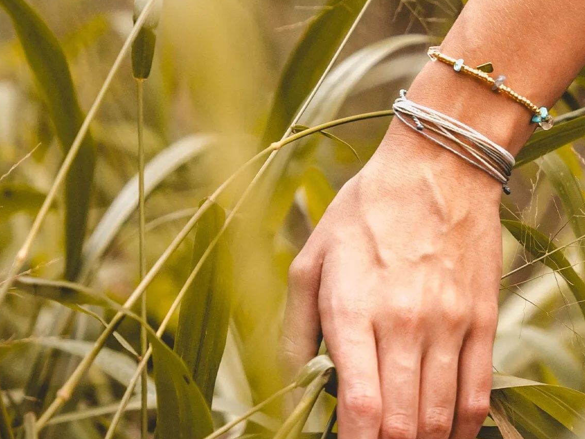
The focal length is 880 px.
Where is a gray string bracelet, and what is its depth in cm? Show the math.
Position in the image: (457, 139)
Edge pixels: (395, 101), (511, 172)
Size in the image = √((511 − 395)² + (172 − 101)²) = 136 px
True size ≈ 5.5 cm
Distance from the camera = focal length × true size / size in the image = 880 × 5.5 / 136 = 35.6 cm
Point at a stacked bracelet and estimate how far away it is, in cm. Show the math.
Position in the image: (493, 85)
Edge pixels: (431, 47), (551, 120)
Size in the image = √((551 − 431)² + (120 − 47)²) = 140 px
True size ≈ 5.7 cm
Distance from the camera = focal length × true size / size in the image = 880 × 5.7 / 140 = 35.8 cm
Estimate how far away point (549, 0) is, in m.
0.347
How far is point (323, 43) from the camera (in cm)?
41.9
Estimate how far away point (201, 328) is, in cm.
35.2
